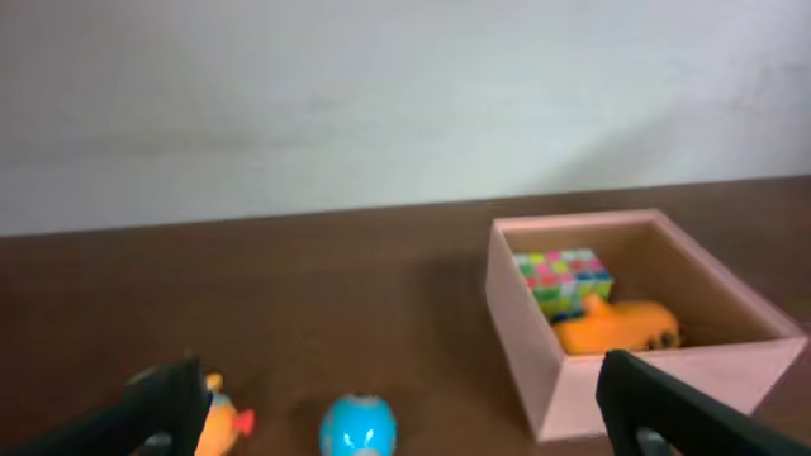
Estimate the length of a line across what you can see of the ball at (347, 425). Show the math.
Actual span ~ 5.6 cm
Opposite edges: (321, 425), (395, 425)
Span in pixels = 395 - 321 = 74 px
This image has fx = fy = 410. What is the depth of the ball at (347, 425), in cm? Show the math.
Depth = focal length * actual span / span in pixels = 410 * 5.6 / 74 = 31.0 cm
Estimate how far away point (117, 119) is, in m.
0.54
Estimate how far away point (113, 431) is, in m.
0.07
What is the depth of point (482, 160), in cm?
64.4
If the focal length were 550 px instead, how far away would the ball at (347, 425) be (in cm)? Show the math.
Depth = focal length * actual span / span in pixels = 550 * 5.6 / 74 = 41.6 cm
